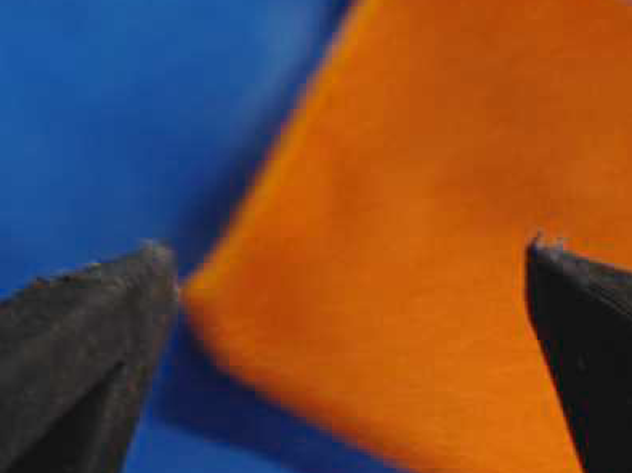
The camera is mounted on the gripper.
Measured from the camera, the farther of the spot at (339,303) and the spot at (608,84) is the spot at (608,84).
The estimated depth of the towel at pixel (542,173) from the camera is 0.258 m.
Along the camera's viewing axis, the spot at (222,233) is 0.251 m out.
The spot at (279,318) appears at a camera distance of 0.234 m.
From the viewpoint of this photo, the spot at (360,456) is 0.229 m away.
